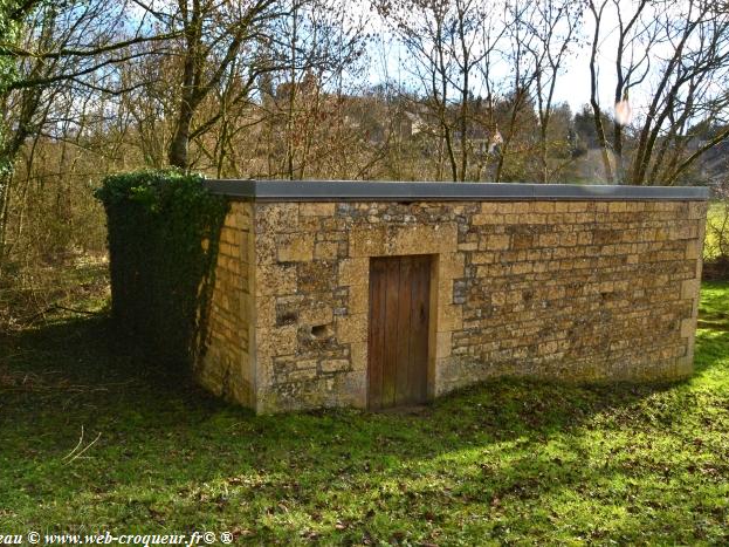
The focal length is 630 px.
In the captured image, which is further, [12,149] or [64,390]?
[12,149]

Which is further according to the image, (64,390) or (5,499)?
(64,390)

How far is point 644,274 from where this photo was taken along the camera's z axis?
32.2 feet

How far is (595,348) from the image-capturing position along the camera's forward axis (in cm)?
944

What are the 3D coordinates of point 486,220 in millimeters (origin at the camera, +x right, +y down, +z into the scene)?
(1549, -671, 8022)

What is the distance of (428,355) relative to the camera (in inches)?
314

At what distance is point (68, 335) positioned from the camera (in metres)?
9.65

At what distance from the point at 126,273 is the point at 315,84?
6.41m

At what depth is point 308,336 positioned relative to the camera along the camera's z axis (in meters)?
6.90

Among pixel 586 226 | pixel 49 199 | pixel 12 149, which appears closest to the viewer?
pixel 586 226

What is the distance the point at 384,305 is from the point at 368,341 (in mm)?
480

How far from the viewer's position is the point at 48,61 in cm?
1207

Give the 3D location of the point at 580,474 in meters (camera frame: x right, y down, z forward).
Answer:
(2.19, 2.04, 6.41)

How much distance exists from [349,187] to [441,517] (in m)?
3.49

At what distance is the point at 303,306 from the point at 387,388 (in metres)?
1.68

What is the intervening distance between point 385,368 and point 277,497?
9.03 feet

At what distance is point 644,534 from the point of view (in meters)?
5.25

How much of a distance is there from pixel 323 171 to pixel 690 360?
29.0 ft

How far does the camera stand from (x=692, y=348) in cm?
1072

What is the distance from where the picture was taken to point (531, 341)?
28.7ft

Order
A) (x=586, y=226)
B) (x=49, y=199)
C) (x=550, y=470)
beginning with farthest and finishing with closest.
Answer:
(x=49, y=199) → (x=586, y=226) → (x=550, y=470)

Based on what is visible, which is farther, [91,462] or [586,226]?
[586,226]

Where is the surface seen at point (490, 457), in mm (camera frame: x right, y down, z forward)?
(1325, 1929, 6610)
